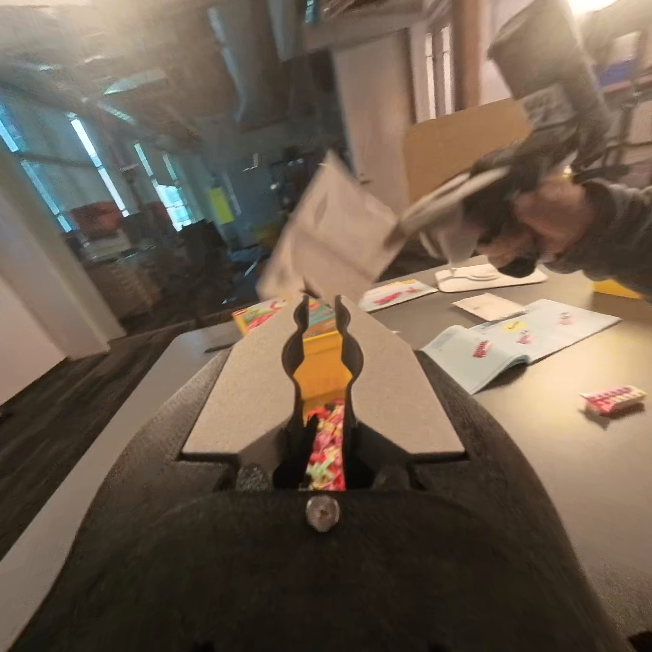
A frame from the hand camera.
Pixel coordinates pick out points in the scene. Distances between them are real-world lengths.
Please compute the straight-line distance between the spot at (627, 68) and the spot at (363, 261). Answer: Approx. 265.9 cm
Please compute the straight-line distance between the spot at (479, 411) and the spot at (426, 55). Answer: Approx. 491.9 cm
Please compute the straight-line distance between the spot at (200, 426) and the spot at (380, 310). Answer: Approx. 63.5 cm
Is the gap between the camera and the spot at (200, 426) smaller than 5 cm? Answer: No
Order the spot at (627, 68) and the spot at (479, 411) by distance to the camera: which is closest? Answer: The spot at (479, 411)
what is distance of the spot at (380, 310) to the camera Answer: Approx. 67.9 cm
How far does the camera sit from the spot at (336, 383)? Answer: Approx. 44.6 cm
